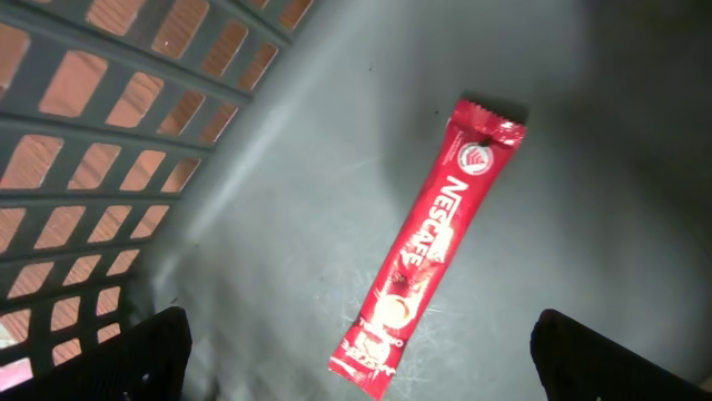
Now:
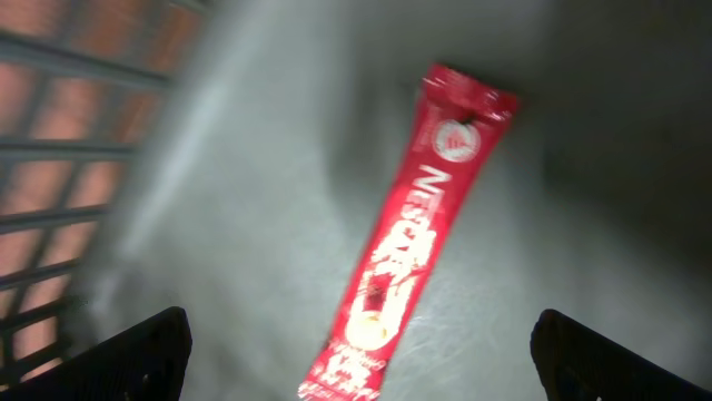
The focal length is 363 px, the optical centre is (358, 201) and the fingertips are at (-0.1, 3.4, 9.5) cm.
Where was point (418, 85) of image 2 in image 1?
[453, 110]
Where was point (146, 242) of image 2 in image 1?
[209, 226]
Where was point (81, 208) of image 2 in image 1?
[156, 194]
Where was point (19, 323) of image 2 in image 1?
[94, 287]
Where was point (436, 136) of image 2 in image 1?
[460, 154]
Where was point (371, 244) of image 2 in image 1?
[401, 238]
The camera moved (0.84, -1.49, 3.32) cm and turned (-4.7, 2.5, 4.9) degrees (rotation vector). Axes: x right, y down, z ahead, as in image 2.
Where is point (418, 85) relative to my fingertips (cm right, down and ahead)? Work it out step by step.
Same point in image 1: (453, 110)
Lens distortion: small, but the parallax is too slight for a reliable depth
Depth by eye ≈ 13.6 cm
Right of the camera = (x − centre x) × depth ÷ focal length = (418 − 358) × 13.6 ÷ 363 = 2.2 cm
Down from the camera = (y − centre y) × depth ÷ focal length = (85 − 201) × 13.6 ÷ 363 = -4.3 cm
Offset = (right, down, depth) − fingertips = (2.2, -4.3, 13.6) − (-0.1, 3.4, 9.5) = (2.3, -7.7, 4.1) cm
Between the fingers? no
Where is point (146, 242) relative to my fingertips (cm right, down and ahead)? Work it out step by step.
Same point in image 1: (209, 226)
Lens distortion: small
With the camera's turn undone = (209, 226) rotated by (4.7, -2.5, -4.9) degrees = (192, 210)
Parallax in x = 192 − 146 = 46 px
Pixels from centre = 192 − 358 = -166 px
Depth = (focal length × move right − pixels from centre × move ahead) ÷ parallax = (363 × 0.84 − (-166) × 3.32) ÷ 46 = (304.92 − (-551.12)) ÷ 46 = 856.04 ÷ 46 = 18.6 cm
Right of the camera = (x − centre x) × depth ÷ focal length = (146 − 358) × 18.6 ÷ 363 = -10.9 cm
Down from the camera = (y − centre y) × depth ÷ focal length = (242 − 201) × 18.6 ÷ 363 = 2.1 cm
Offset = (right, down, depth) − fingertips = (-10.9, 2.1, 18.6) − (-0.1, 3.4, 9.5) = (-10.8, -1.3, 9.1) cm
Between the fingers? no
